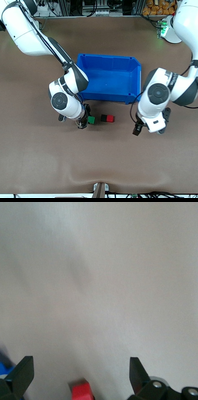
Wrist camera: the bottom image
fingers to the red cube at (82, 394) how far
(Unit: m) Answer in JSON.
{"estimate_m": 0.180}
